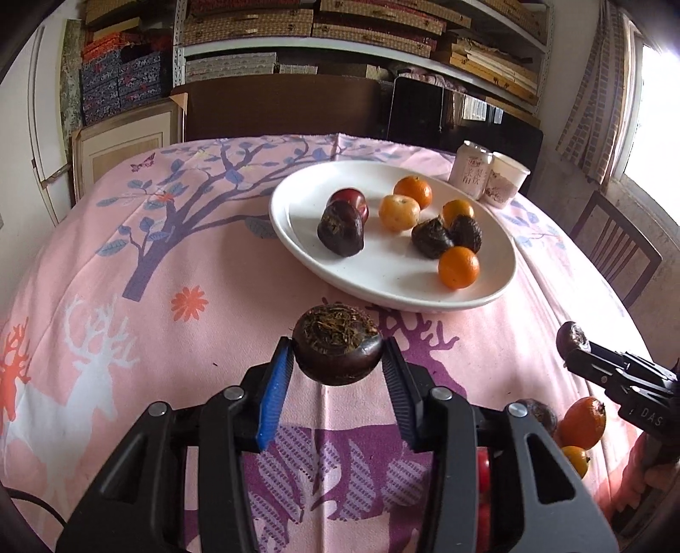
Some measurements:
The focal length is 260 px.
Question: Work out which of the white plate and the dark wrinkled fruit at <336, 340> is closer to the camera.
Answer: The dark wrinkled fruit

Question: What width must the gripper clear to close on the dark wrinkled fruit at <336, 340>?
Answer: 3.8 centimetres

